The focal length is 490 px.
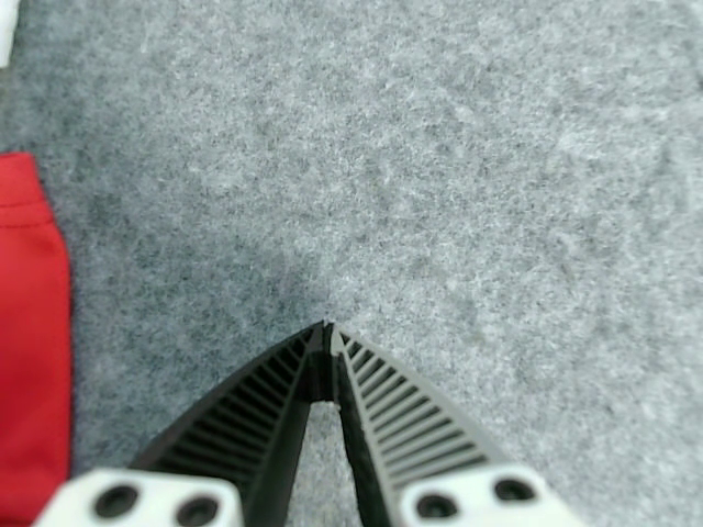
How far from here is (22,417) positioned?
0.13m

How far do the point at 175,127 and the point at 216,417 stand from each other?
83mm

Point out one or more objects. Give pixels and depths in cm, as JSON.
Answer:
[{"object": "red shirt", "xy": [28, 331], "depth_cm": 12.9}]

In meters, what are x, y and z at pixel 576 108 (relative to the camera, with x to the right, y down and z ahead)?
(0.061, -0.043, 0.136)

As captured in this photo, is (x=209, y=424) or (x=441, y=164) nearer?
(x=209, y=424)

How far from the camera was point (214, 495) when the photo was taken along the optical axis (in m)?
0.07

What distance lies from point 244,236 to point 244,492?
7.3 centimetres

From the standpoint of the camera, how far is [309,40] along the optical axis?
13.8 cm

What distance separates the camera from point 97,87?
13.8cm

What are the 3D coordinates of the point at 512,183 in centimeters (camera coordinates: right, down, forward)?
(4.4, -2.2, 13.5)

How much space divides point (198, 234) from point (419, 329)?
6.5cm

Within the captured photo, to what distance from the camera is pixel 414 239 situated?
0.441 ft

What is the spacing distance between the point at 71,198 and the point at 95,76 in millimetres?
35

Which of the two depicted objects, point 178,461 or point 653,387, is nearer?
point 178,461

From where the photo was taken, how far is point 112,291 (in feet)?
0.44

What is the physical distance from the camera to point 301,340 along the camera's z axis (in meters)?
0.12

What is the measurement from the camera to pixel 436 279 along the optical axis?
13.4 centimetres

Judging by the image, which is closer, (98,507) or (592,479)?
(98,507)
